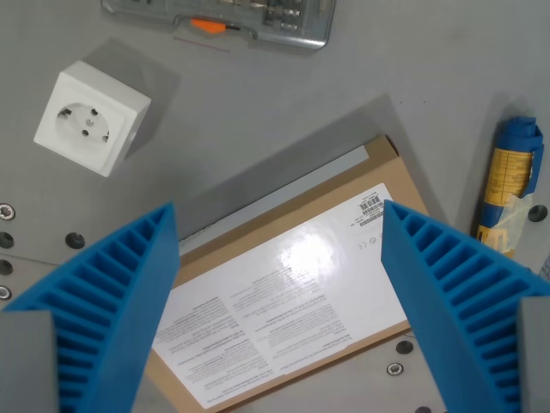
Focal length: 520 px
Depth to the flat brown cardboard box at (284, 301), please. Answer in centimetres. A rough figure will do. About 45 cm.
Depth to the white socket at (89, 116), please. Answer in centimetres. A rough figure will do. About 41 cm.
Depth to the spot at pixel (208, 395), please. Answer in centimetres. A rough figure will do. About 49 cm.
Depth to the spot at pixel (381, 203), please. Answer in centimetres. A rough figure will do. About 41 cm.
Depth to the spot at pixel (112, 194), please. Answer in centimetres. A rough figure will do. About 47 cm.
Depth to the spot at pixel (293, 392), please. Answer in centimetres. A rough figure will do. About 58 cm.
